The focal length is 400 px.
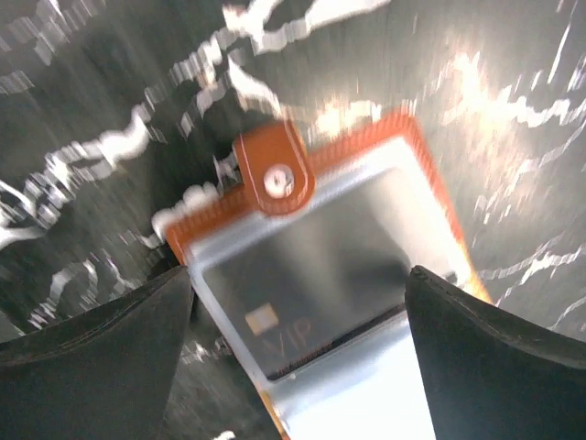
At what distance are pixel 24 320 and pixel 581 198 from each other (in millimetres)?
235

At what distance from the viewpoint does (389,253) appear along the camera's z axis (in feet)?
0.493

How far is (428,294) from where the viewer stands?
0.119 meters

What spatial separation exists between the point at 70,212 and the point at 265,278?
0.256ft

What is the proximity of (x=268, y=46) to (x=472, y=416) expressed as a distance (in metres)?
0.130

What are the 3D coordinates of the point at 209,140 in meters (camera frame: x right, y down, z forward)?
(-0.031, -0.030, 0.149)

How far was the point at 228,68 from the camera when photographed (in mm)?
144

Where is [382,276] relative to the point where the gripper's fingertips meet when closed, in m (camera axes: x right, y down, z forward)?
(0.033, 0.001, 0.003)

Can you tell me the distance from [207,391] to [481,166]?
0.488ft

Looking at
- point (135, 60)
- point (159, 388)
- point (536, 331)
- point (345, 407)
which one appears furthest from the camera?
point (345, 407)

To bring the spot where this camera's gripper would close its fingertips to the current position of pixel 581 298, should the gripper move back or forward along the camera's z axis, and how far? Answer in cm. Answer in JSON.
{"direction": "forward", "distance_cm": 2.5}

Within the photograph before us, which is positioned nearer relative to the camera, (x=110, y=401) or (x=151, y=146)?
(x=110, y=401)

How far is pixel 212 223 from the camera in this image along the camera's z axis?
0.486 feet

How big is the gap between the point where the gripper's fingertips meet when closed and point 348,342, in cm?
3.5

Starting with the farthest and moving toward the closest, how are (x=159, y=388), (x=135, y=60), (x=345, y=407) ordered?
1. (x=345, y=407)
2. (x=135, y=60)
3. (x=159, y=388)

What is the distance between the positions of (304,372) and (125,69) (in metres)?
0.132

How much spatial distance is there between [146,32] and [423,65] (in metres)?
0.101

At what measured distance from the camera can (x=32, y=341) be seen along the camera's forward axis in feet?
0.258

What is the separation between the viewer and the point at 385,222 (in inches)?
5.83

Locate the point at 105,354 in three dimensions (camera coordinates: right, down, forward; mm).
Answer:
(-39, 28, 83)

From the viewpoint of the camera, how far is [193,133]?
148 millimetres

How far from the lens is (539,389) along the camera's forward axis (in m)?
0.063

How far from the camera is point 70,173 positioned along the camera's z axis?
0.486 ft

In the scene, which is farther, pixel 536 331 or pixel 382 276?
pixel 382 276

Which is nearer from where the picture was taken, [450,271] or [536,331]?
[536,331]

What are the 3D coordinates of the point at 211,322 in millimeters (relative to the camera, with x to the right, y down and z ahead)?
(-33, 42, 165)

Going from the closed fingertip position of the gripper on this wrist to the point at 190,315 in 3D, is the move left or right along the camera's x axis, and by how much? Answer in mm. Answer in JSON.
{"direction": "left", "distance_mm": 44}
